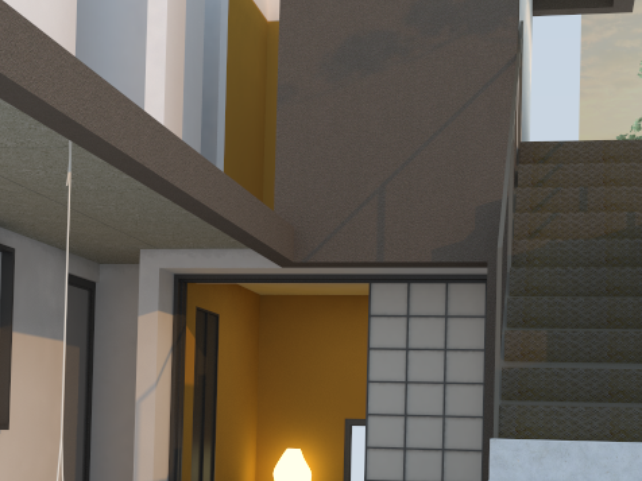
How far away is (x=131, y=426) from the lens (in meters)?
10.0

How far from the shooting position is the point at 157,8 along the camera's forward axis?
9.66 meters

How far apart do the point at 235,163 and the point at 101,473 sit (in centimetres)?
328

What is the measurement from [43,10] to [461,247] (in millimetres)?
3665

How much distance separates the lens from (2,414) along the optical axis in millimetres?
8282

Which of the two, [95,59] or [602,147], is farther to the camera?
[95,59]

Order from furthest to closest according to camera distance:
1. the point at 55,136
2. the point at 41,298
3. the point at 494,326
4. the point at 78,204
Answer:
the point at 41,298, the point at 494,326, the point at 78,204, the point at 55,136

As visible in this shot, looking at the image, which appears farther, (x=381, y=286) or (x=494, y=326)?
(x=381, y=286)

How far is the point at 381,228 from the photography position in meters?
8.71

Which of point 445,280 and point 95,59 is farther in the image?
point 95,59

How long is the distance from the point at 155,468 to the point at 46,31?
11.3ft

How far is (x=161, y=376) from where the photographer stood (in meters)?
9.31

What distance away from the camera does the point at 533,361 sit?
6916 millimetres

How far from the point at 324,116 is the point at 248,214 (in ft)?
5.30

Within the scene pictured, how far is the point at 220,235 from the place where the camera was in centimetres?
858

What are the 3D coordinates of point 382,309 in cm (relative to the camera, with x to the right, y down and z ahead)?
(48, 54, 940)

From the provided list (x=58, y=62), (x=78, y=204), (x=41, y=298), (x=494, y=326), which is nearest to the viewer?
(x=58, y=62)

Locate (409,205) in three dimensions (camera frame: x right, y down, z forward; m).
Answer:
(0.64, -0.25, 8.69)

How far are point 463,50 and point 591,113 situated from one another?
499 inches

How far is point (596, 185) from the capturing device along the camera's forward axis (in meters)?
8.47

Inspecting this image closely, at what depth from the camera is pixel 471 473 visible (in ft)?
29.7

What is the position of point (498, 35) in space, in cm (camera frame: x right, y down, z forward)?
(127, -145, 876)

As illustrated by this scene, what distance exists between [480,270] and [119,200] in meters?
2.94
